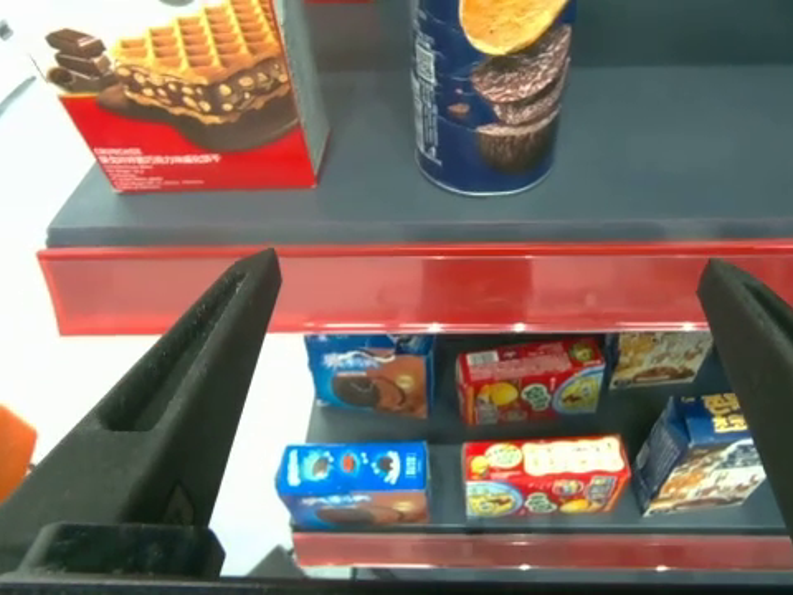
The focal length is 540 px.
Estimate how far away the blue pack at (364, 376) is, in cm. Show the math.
True size ≈ 12.6 cm
Opposite edges: (314, 376), (432, 376)
Size in pixels = 432 − 314 = 118 px
Depth = focal length × true size / size in pixels = 540 × 12.6 / 118 = 57.7 cm
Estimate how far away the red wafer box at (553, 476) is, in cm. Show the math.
True size ≈ 14.4 cm
Opposite edges: (467, 481), (630, 472)
Size in pixels = √((630 − 467)² + (481 − 472)²) = 163 px
Depth = focal length × true size / size in pixels = 540 × 14.4 / 163 = 47.7 cm
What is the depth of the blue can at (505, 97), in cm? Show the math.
True size ≈ 5.9 cm
Opposite edges: (413, 97), (562, 97)
Size in pixels = 562 − 413 = 149 px
Depth = focal length × true size / size in pixels = 540 × 5.9 / 149 = 21.4 cm
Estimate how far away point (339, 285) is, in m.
0.229
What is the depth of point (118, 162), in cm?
23.5
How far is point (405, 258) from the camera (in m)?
0.222
